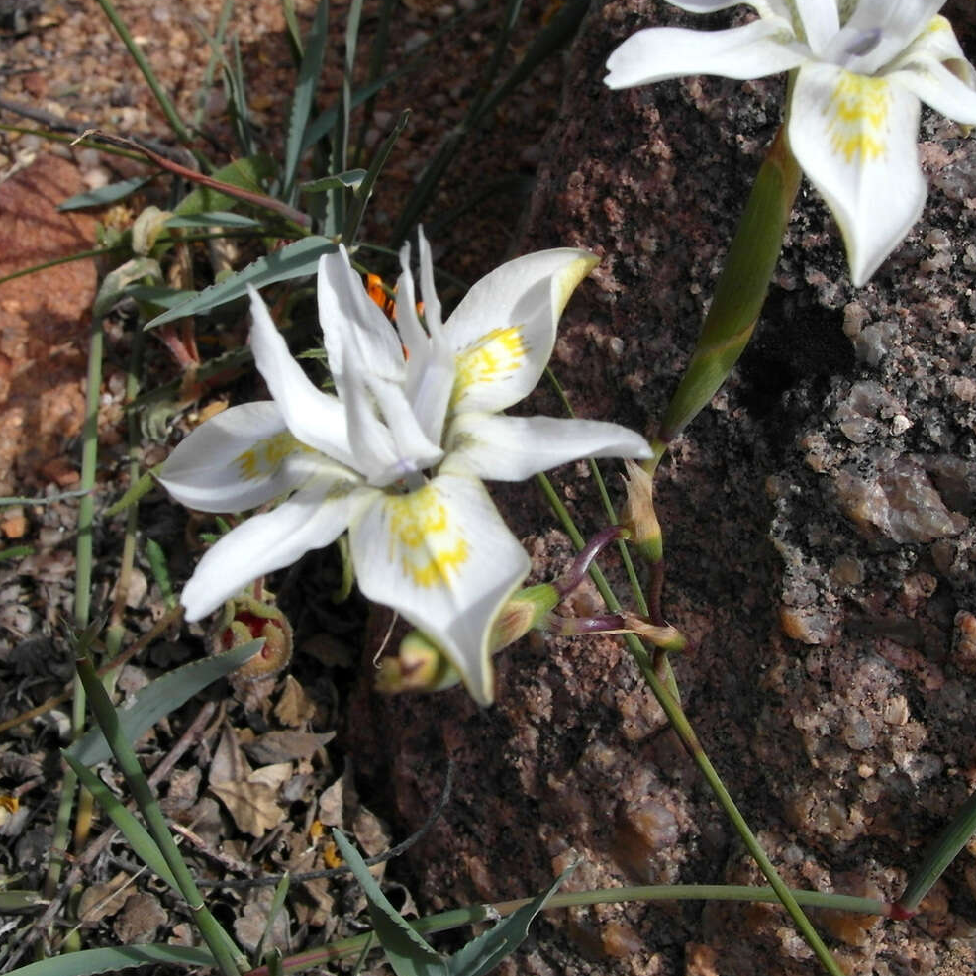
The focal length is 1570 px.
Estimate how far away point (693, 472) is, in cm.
24.6
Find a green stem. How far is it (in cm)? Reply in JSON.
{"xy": [80, 593], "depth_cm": 26.7}
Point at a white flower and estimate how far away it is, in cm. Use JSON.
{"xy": [396, 447], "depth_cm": 18.4}
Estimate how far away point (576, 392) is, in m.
0.258
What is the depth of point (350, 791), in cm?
27.7
